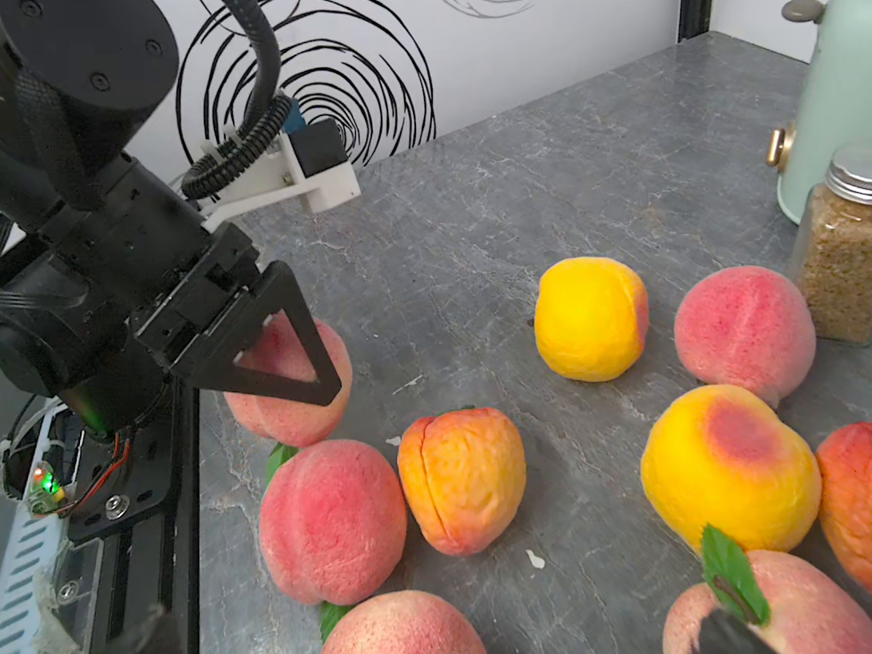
<question>Along the gripper's pointing direction, would the jar seen at <855, 240> lie beyond a 0.54 m advance? True or false?</question>
<answer>False</answer>
<question>Looking at the gripper, is the pink peach seen at <743, 316> off to its left or its right?</question>
<answer>Right</answer>
<question>From the fingertips, how far forward (along the gripper axis) is the pink peach seen at <743, 316>?</question>
<answer>0.195 m</answer>
